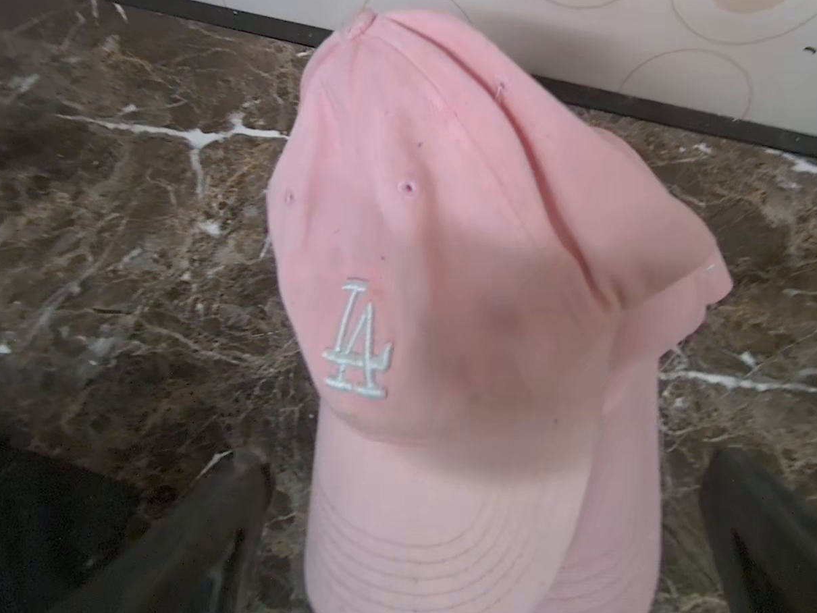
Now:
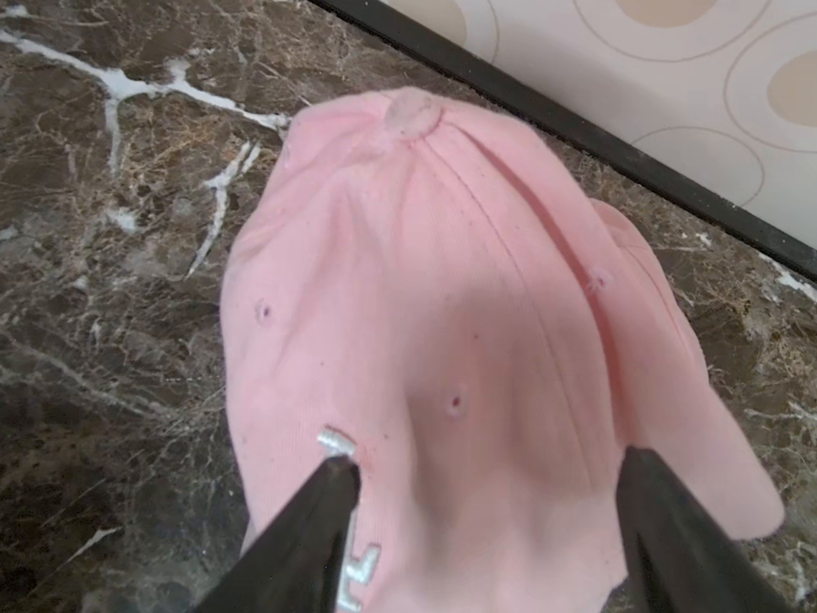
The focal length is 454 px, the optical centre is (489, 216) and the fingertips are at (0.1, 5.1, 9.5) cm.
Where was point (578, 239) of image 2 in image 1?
[478, 62]
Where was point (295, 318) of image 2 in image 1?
[310, 195]
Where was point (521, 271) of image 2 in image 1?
[438, 88]
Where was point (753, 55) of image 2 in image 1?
out of view
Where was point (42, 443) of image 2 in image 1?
[171, 393]
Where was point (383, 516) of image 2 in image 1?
[392, 318]
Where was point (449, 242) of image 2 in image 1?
[384, 82]
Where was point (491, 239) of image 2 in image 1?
[411, 71]
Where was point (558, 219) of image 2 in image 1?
[461, 53]
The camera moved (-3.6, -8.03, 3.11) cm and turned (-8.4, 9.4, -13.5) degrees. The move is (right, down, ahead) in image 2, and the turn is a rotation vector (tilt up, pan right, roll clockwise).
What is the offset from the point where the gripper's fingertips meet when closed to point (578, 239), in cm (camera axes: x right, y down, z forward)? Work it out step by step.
Same point in image 1: (478, 62)
Lens distortion: small
Without the rotation = (478, 62) rotated by (8.4, -9.4, 13.5) degrees = (448, -26)
Disparity in y = -26 - 239 = -265 px
Pixels from centre = -26 - 216 = -242 px
Depth = (focal length * move down - pixels from centre * move ahead) / disparity = (454 * (-8.03) - (-242) * 3.11) / (-265) = (-3645.62 - (-752.62)) / (-265) = -2893 / (-265) = 10.9 cm
Right of the camera = (x - centre x) * depth / focal length = (578 - 489) * 10.9 / 454 = 2.1 cm
Down from the camera = (y - centre y) * depth / focal length = (239 - 216) * 10.9 / 454 = 0.6 cm
Offset = (right, down, depth) - fingertips = (2.1, 0.6, 10.9) - (0.1, 5.1, 9.5) = (2.0, -4.5, 1.4) cm
Would closing now pinch that exact spot? no
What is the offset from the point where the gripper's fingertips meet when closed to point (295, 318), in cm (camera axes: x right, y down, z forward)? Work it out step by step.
Same point in image 1: (310, 195)
Lens distortion: small
Without the rotation = (310, 195) rotated by (8.4, -9.4, 13.5) degrees = (231, 68)
Disparity in y = 68 - 318 = -250 px
Pixels from centre = 68 - 216 = -148 px
Depth = (focal length * move down - pixels from centre * move ahead) / disparity = (454 * (-8.03) - (-148) * 3.11) / (-250) = (-3645.62 - (-460.28)) / (-250) = -3185.34 / (-250) = 12.7 cm
Right of the camera ~ -5.5 cm
Down from the camera ~ 2.7 cm
Offset = (right, down, depth) - fingertips = (-5.5, 2.7, 12.7) - (0.1, 5.1, 9.5) = (-5.6, -2.4, 3.2) cm
Would closing now pinch that exact spot? no
